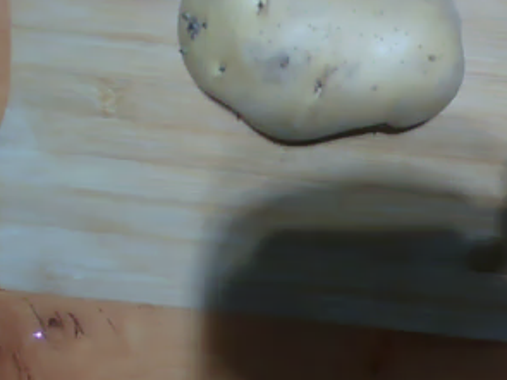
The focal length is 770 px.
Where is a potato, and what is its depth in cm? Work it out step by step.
Location: (325, 52)
Edge pixels: (184, 57), (463, 57)
Apparent size = 463 - 184 = 279 px
True size ≈ 11.8 cm
Distance from the camera = focal length * true size / apparent size = 770 * 11.8 / 279 = 32.6 cm
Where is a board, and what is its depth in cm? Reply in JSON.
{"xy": [463, 229], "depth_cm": 39.5}
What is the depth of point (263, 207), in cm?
39.2
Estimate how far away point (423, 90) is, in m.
0.33
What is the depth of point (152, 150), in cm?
38.5
